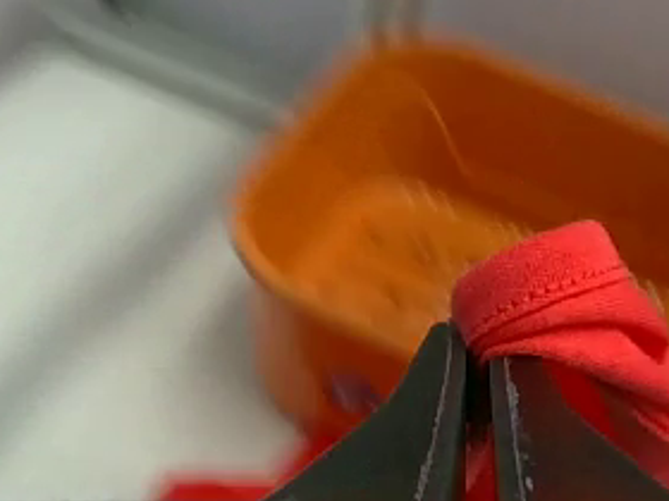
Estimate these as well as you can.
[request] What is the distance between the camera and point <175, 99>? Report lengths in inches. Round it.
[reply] 34 in
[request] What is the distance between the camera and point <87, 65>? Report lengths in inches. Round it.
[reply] 34 in
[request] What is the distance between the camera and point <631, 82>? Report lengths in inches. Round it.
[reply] 29 in
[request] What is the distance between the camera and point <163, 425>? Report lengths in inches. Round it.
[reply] 25 in
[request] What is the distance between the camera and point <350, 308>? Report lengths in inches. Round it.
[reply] 27 in
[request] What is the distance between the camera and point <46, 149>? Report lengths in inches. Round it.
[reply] 31 in
